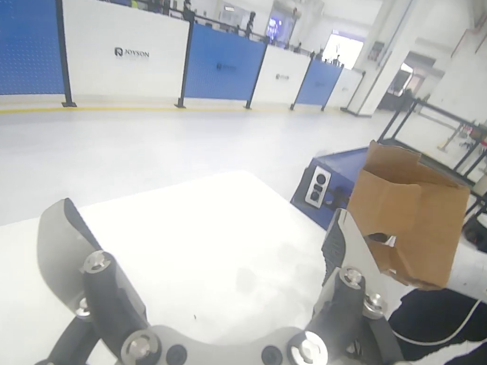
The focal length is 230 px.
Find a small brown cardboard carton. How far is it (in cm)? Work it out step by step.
Position in the image: (402, 198)
Edge pixels: (389, 274), (419, 163)
Span in pixels = √((419 − 389)² + (274 − 163)²) = 115 px
True span ≈ 9.3 cm
Depth = focal length × true span / span in pixels = 230 × 9.3 / 115 = 18.6 cm
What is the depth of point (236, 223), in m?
0.665
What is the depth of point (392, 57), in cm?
467.2
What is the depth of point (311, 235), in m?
0.709
